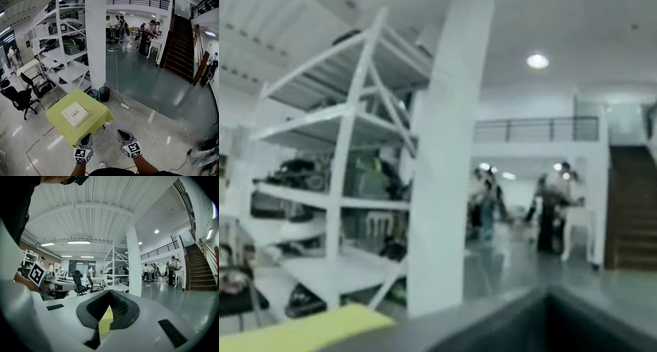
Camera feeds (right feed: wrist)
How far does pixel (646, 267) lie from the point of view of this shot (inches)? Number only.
76.0
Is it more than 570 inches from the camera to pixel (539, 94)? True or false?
false
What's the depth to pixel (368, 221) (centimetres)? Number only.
465.3
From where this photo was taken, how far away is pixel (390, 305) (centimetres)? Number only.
168.8
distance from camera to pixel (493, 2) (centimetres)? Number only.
162.2
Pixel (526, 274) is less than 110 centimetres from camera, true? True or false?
false
